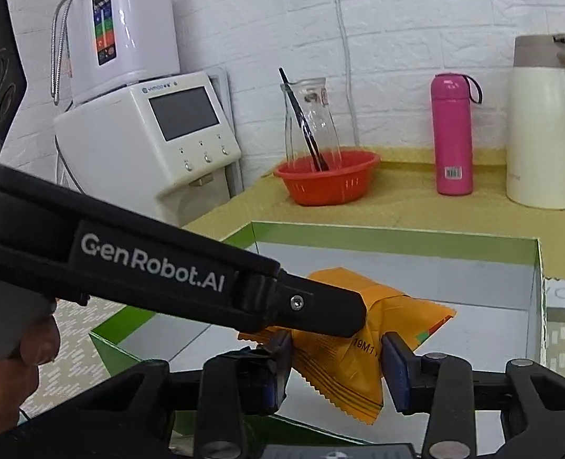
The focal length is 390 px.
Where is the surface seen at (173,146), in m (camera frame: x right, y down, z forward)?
(-0.214, -0.160, 0.732)

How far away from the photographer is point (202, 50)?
0.85 metres

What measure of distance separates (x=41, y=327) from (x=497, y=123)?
2.228 feet

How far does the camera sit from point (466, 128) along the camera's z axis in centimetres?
55.5

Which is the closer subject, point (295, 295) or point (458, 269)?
point (295, 295)

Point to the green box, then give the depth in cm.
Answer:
(389, 239), 32.5 cm

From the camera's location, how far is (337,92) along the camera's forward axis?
72.1cm

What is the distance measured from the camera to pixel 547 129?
439 mm

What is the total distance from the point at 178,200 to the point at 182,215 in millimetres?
36

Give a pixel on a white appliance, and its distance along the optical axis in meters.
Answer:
[142,132], 0.702 meters

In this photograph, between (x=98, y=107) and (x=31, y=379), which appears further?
(x=98, y=107)

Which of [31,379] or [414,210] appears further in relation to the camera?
[414,210]

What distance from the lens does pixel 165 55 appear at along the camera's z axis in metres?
0.76

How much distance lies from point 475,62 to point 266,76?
42.6 cm

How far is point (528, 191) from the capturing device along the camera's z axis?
48.8cm

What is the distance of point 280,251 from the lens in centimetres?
39.7

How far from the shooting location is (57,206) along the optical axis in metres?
0.07

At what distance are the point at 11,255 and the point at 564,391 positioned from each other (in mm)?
119

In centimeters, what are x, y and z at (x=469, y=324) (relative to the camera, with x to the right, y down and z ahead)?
(14.9, 7.6, 28.2)
